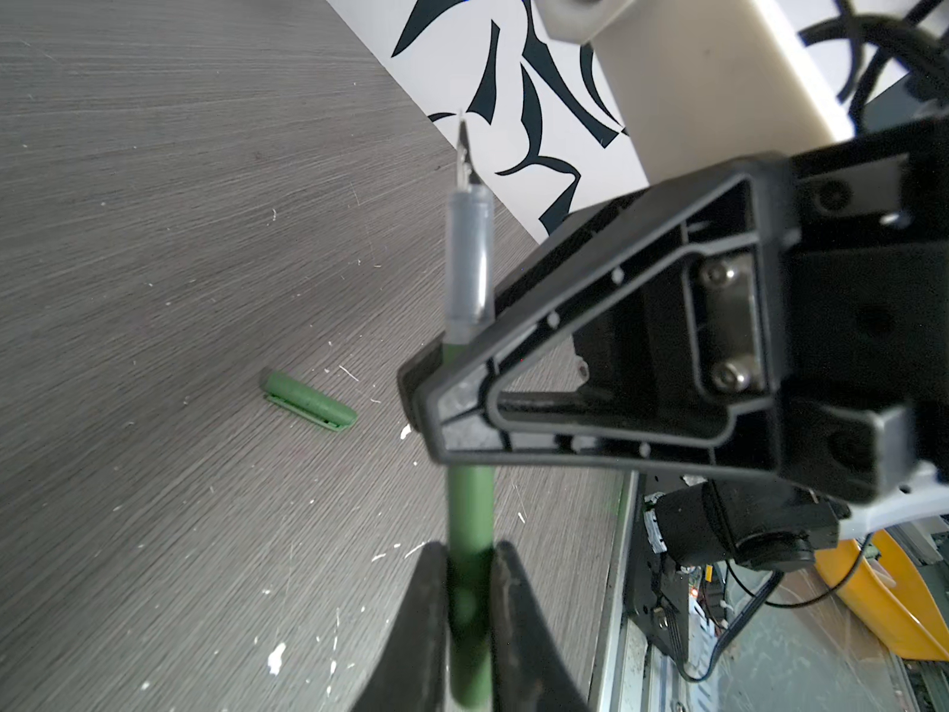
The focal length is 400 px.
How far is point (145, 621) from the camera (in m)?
0.169
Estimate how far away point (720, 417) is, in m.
0.087
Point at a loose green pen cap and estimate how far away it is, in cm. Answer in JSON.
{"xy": [307, 406], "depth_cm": 25.2}
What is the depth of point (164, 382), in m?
0.216
